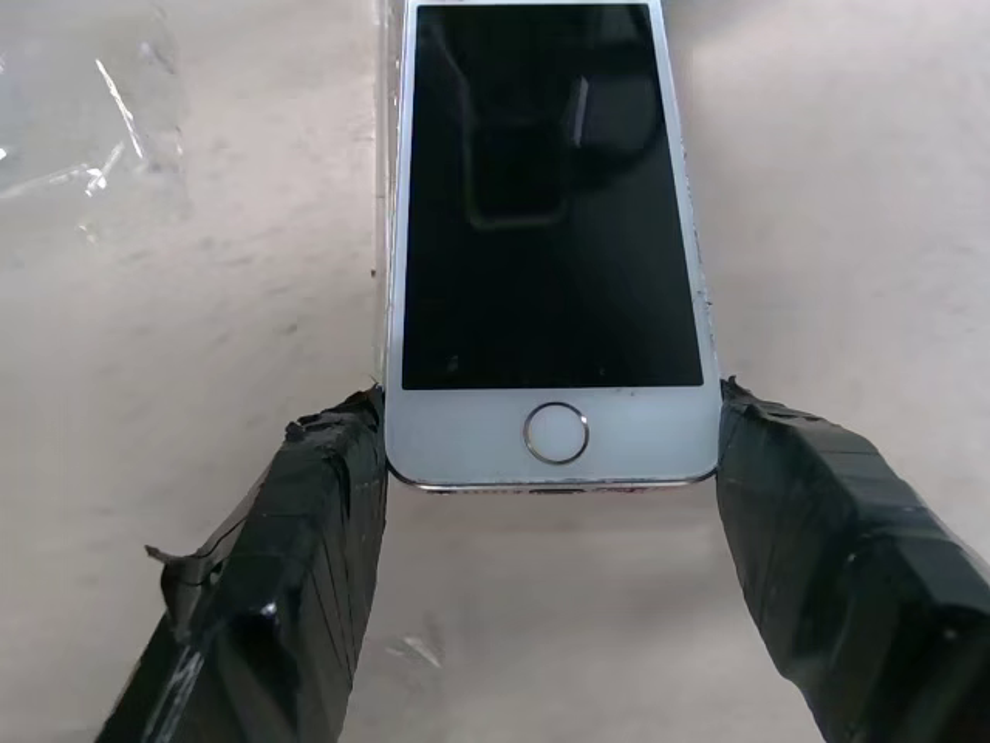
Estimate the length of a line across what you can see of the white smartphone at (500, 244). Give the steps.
Physical size ≈ 5.2 cm
Endpoints: (393, 244), (695, 244)
Size in the image = 695 - 393 = 302 px
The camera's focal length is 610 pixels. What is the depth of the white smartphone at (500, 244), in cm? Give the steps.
Distance = focal length * physical size / size in the image = 610 * 5.2 / 302 = 10.5 cm
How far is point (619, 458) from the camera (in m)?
0.095
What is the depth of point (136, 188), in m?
0.137
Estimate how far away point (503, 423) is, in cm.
9.7
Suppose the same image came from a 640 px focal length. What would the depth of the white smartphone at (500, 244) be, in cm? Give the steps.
Distance = focal length * physical size / size in the image = 640 * 5.2 / 302 = 11.0 cm
